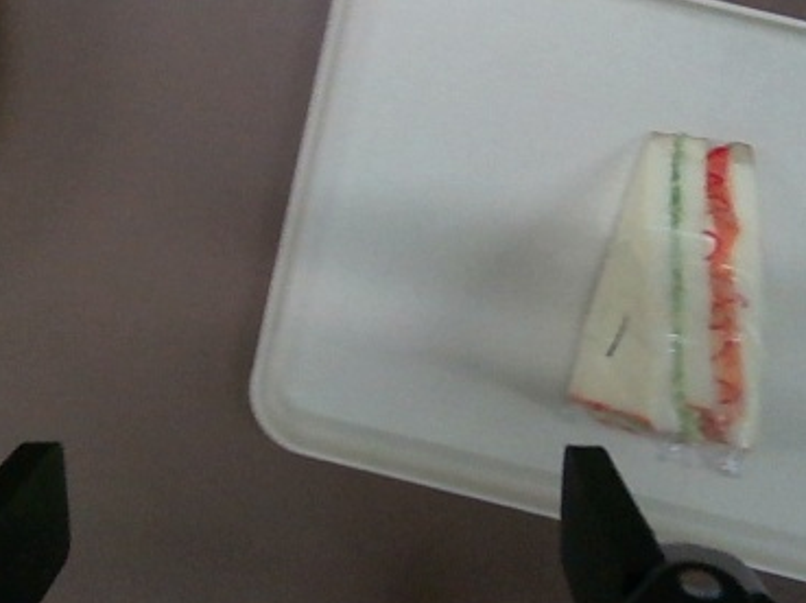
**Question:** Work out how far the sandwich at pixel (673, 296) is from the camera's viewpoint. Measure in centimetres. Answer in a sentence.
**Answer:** In this image, the depth of the sandwich at pixel (673, 296) is roughly 36.7 cm.

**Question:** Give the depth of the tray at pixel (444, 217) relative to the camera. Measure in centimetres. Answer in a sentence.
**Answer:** From the viewpoint of this photo, the tray at pixel (444, 217) is 41.6 cm away.

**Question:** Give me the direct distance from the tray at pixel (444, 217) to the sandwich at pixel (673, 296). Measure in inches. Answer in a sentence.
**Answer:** Taking depth into account, the tray at pixel (444, 217) and the sandwich at pixel (673, 296) are 4.4 in apart.

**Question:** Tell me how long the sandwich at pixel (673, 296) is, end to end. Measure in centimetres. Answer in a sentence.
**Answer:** Tip to tip, the sandwich at pixel (673, 296) measures about 13.7 cm.

